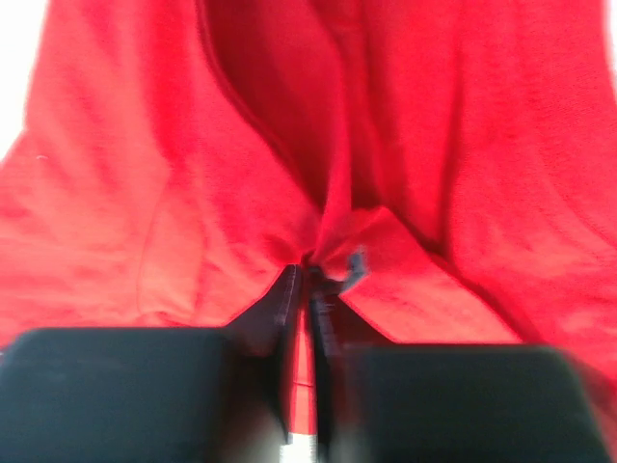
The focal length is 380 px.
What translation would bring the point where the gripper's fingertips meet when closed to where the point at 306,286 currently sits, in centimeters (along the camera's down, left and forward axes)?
(0.2, -0.1, -1.5)

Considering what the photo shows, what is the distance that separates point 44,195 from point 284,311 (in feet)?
0.482

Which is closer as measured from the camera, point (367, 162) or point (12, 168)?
point (367, 162)

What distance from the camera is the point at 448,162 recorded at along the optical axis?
0.116m

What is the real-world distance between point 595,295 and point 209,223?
150 mm

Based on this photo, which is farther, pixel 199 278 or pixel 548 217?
pixel 199 278

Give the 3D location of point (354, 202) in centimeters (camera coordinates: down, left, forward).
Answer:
(-1.0, -1.6, 13.6)

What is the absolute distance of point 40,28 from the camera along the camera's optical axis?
0.439 ft

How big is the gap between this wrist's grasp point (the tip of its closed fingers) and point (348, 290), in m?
0.021

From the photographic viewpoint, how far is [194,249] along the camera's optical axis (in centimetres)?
17.9

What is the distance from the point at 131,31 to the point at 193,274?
0.113 m

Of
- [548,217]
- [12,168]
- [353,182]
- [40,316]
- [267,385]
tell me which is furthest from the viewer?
[40,316]

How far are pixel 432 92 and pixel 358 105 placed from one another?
0.022 meters

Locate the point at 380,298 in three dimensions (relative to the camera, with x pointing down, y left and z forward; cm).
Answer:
(2.8, -2.9, 15.8)

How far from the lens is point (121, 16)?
117 millimetres

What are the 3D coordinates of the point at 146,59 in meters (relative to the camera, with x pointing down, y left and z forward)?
(-0.056, 0.053, 0.121)

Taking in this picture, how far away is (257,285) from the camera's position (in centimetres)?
18.5

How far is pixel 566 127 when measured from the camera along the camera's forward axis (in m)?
0.096

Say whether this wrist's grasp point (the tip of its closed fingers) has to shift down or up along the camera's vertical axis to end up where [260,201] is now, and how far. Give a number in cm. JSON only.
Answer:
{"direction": "up", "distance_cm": 3.0}

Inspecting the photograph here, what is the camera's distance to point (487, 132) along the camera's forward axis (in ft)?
0.345

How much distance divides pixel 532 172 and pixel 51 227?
0.207m

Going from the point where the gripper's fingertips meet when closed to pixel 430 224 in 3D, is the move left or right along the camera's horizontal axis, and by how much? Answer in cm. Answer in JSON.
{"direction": "right", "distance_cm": 4.5}

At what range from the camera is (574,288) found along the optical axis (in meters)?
0.130

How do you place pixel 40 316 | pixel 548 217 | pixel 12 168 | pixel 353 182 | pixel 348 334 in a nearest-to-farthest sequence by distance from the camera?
1. pixel 348 334
2. pixel 548 217
3. pixel 353 182
4. pixel 12 168
5. pixel 40 316

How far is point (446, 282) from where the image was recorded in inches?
5.58

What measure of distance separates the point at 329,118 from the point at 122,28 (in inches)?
2.81
